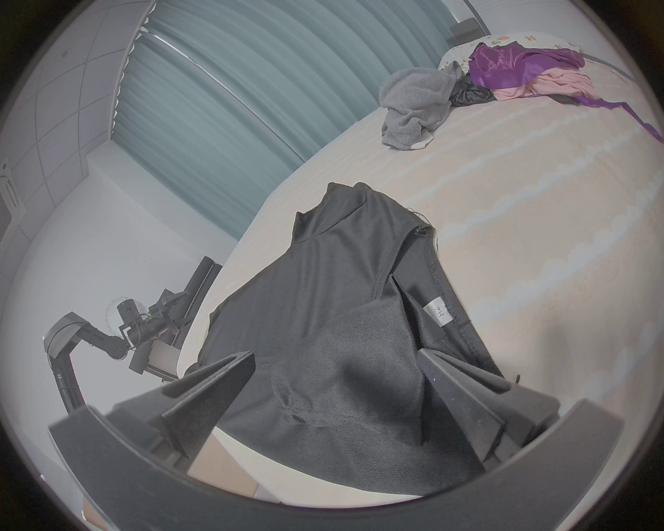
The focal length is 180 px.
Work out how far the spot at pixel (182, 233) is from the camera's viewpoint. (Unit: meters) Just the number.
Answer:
1.89
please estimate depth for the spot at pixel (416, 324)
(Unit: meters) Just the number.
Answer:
0.11
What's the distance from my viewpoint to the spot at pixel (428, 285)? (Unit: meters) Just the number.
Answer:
0.13
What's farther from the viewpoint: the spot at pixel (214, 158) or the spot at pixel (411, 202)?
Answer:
spot at pixel (214, 158)
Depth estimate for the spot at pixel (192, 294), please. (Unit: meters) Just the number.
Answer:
1.80
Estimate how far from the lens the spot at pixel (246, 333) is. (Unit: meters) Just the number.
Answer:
0.28
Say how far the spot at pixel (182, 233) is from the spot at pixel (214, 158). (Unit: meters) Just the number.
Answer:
1.08
